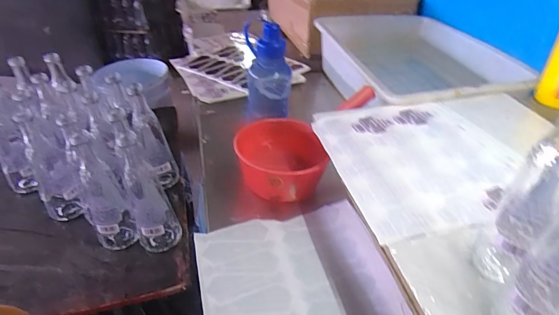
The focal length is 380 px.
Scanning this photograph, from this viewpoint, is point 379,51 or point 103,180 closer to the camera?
point 103,180

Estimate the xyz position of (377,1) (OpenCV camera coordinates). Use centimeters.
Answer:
(29.8, -47.5, 116.6)

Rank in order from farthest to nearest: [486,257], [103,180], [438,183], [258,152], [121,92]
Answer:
[258,152]
[121,92]
[103,180]
[438,183]
[486,257]

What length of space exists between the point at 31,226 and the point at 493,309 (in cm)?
74.4

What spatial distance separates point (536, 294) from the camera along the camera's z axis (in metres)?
0.32

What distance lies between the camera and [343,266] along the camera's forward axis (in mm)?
568

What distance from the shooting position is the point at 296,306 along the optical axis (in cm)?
50.0

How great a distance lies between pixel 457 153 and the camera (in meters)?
0.60

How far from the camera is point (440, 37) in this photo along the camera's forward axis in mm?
1129

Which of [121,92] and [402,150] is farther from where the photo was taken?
[121,92]

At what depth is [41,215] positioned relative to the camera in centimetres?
72.3

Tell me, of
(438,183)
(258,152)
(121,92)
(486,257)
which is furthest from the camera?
(258,152)

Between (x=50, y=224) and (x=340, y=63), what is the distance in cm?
76.7

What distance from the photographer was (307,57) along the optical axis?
124.8 centimetres

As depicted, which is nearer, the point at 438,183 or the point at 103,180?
the point at 438,183

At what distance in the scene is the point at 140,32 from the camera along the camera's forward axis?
7.458 ft

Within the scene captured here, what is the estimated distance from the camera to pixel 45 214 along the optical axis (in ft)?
2.38

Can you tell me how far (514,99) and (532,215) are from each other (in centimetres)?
53.1

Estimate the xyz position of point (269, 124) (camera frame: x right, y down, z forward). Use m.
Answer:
(-0.019, -0.065, 0.740)

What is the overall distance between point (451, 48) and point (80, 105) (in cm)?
97.6

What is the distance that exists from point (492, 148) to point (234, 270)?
1.479ft

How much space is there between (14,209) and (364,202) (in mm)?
673

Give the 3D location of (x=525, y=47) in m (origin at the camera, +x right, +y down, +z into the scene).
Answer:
(0.721, -0.321, 1.121)
